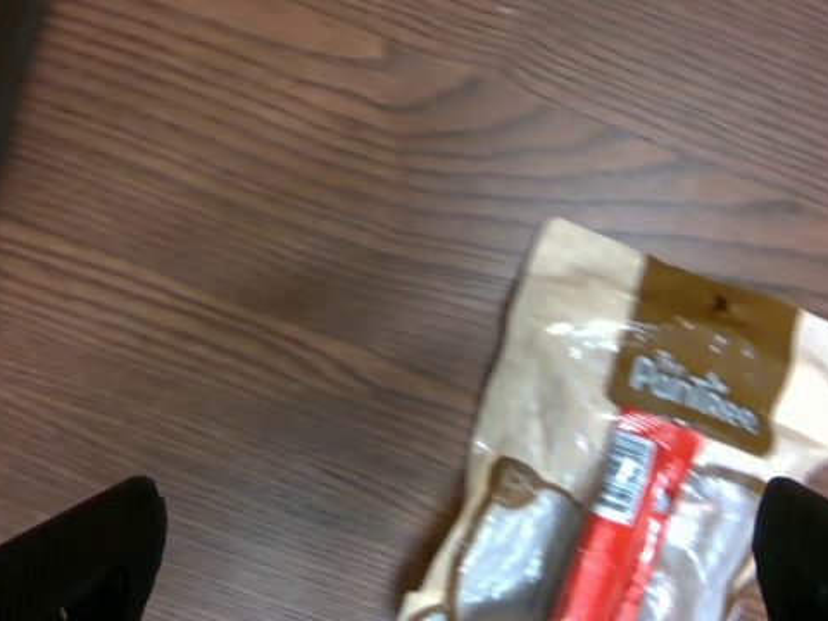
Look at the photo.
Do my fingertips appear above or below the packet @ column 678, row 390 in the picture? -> below
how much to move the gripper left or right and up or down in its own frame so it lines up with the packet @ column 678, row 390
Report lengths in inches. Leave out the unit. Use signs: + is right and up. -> (3.5, -1.9)
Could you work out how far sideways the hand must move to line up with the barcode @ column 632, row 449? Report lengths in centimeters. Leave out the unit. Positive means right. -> 6.8
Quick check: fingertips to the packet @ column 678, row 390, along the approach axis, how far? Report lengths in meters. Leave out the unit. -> 0.109
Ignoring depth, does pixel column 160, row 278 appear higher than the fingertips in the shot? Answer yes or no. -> yes
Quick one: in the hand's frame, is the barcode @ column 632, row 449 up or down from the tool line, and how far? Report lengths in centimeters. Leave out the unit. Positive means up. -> -6.6
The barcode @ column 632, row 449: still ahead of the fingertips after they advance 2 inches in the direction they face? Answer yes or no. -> yes
